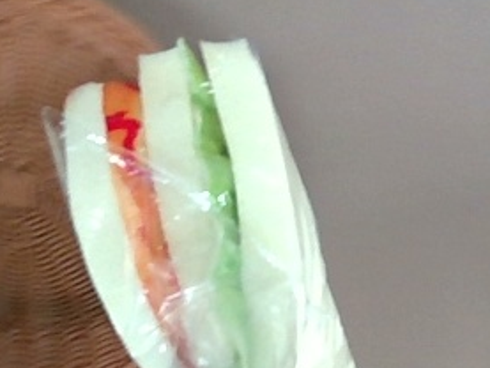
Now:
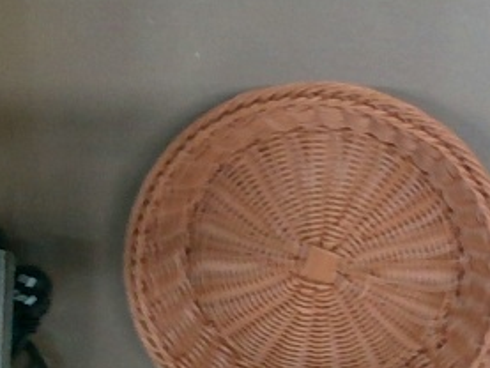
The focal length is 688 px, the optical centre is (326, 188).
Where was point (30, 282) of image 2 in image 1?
out of view
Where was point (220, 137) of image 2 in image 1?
out of view
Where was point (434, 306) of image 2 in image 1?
hidden
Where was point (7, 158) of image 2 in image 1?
out of view
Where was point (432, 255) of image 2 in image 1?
hidden
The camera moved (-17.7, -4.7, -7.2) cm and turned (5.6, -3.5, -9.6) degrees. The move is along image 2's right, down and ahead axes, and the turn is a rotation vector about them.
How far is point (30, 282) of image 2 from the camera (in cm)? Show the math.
Same point in image 1: out of view, so can't triangulate
Estimated depth ~ 56.7 cm
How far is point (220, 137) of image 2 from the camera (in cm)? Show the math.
Same point in image 1: out of view, so can't triangulate
Estimated depth ~ 50.4 cm
